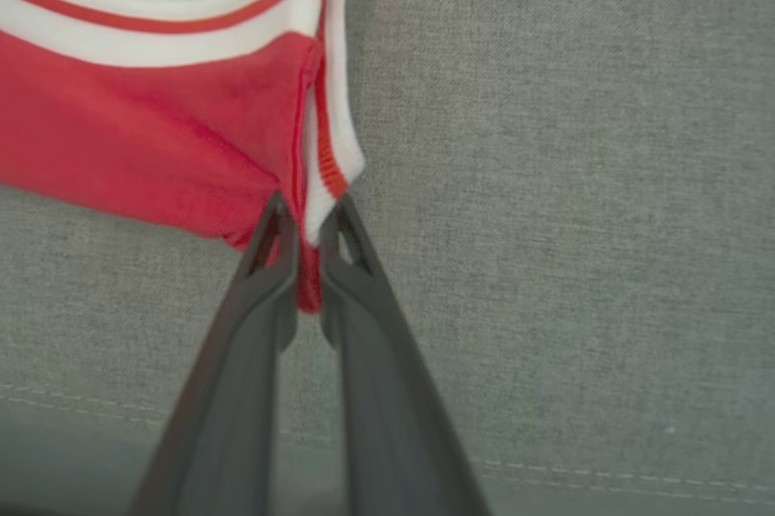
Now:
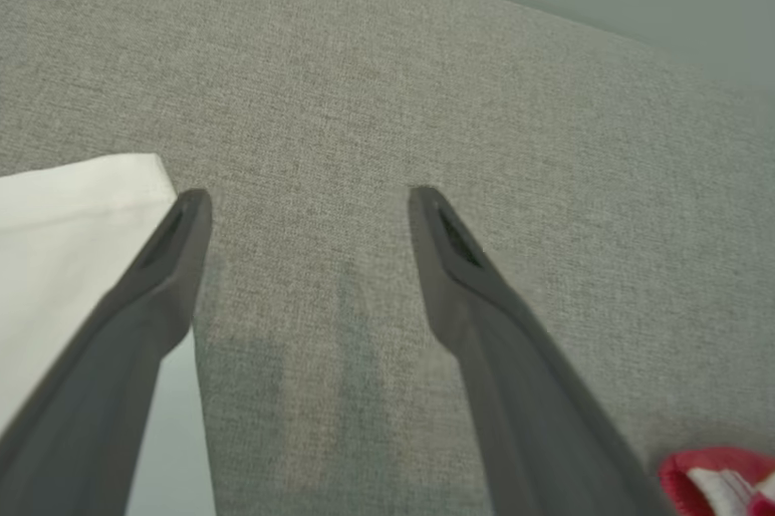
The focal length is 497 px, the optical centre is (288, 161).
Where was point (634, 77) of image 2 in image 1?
out of view
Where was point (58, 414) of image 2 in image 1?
on the gripper
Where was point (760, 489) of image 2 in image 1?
out of view
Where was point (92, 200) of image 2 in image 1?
out of view
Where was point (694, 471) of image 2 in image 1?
out of view
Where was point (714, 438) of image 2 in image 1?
out of view
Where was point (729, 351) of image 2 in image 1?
out of view
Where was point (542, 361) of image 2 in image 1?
on the gripper
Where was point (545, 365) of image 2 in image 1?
on the gripper
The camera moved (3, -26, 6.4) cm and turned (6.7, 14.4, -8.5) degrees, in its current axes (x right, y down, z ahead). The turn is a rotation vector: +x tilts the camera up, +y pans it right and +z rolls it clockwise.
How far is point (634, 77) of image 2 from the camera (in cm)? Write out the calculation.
Same point in image 1: out of view, so can't triangulate
Depth ~ 25.1 cm
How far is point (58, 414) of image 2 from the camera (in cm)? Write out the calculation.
Same point in image 1: it moves with the camera, so can't triangulate
Depth ~ 6.1 cm
